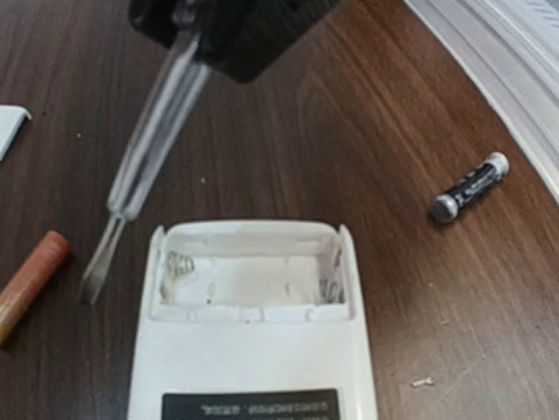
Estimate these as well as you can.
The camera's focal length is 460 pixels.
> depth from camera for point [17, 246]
approx. 0.151m
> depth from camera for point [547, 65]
approx. 0.233m
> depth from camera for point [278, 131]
approx. 0.189m
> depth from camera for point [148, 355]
approx. 0.093m
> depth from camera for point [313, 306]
approx. 0.105m
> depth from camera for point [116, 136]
approx. 0.188m
